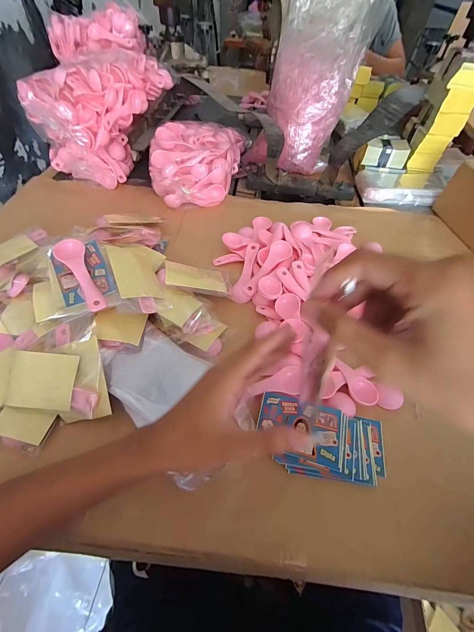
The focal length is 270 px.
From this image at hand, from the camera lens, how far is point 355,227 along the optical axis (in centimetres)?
54.7

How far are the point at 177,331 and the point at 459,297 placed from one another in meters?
0.301

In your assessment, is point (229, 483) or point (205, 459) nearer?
point (205, 459)

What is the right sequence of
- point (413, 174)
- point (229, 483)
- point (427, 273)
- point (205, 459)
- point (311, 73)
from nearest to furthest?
point (427, 273) < point (205, 459) < point (229, 483) < point (311, 73) < point (413, 174)

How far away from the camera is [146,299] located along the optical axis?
0.351 m

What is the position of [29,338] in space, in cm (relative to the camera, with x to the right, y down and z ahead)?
(-25.2, 2.7, 33.1)

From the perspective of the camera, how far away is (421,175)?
0.641 meters

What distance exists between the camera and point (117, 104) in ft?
1.669

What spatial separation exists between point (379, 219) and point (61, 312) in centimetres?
59.6

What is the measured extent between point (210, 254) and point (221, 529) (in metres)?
0.403

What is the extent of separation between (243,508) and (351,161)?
2.672 ft

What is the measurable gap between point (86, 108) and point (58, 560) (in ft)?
3.976

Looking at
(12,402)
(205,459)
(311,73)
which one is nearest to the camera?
(205,459)

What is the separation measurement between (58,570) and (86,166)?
1127 millimetres

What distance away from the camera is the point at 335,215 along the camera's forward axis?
0.565m

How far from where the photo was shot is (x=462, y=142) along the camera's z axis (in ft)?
1.908

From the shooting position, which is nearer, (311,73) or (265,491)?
(265,491)

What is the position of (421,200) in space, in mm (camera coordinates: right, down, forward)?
(404, -254, 598)

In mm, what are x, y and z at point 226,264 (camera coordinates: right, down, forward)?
(-19, -87, 464)

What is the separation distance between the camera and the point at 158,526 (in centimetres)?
25.9

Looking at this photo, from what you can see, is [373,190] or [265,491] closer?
[265,491]

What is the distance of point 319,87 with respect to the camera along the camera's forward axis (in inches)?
21.66

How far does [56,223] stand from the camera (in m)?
0.495
